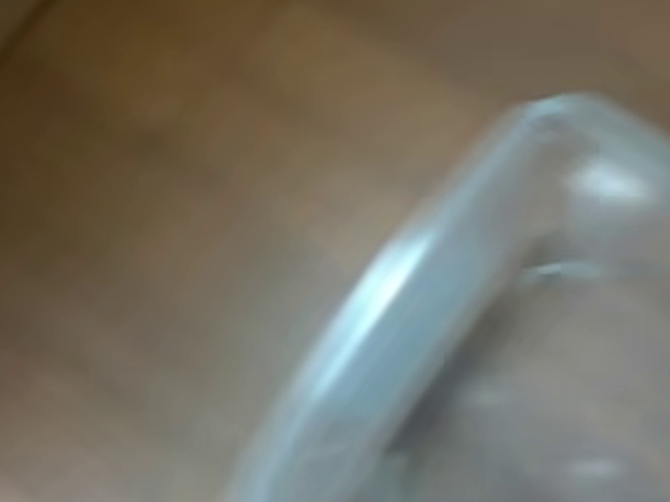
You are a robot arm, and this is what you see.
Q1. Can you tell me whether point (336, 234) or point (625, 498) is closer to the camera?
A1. That would be point (625, 498).

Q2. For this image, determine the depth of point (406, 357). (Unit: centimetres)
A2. It's about 35.8 centimeters away.

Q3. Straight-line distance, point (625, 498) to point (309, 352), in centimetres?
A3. About 15.6 centimeters, straight-line.

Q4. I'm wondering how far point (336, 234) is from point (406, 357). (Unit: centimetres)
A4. About 7.0 centimeters.

